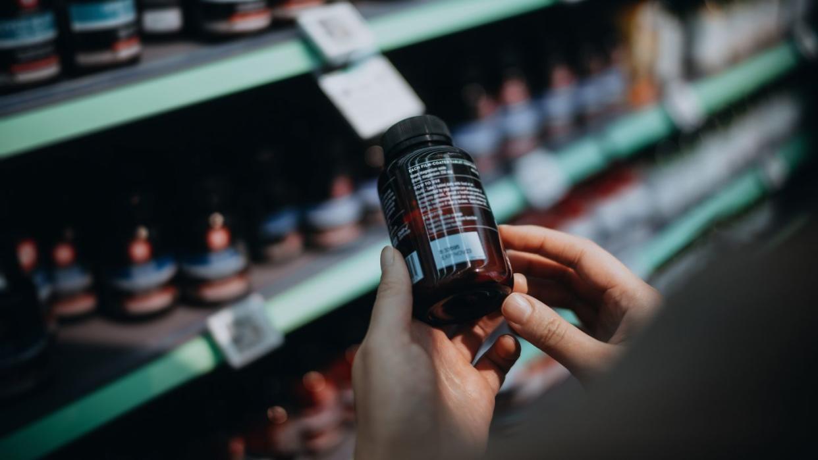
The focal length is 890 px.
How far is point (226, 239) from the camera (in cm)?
67.2
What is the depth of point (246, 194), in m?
0.72
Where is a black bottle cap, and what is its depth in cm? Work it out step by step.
Position in the image: (413, 134)
Edges: (381, 145), (445, 124)
Span in pixels = √((445 − 381)² + (145 − 124)²) = 67 px
Real span ≈ 3.8 cm
Depth = focal length × real span ÷ span in pixels = 890 × 3.8 ÷ 67 = 50.5 cm
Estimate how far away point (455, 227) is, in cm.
46.0
